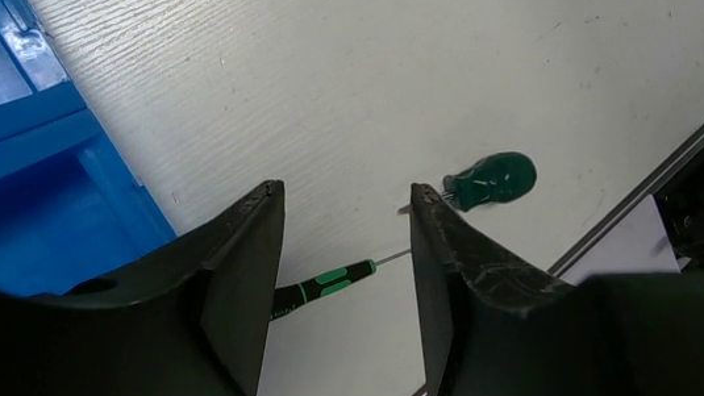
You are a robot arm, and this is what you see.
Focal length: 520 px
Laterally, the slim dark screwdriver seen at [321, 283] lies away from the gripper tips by 21 mm to the left.
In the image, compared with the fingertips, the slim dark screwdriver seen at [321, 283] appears lower.
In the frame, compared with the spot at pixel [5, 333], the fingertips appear higher.
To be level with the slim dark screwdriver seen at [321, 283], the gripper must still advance 50 mm.
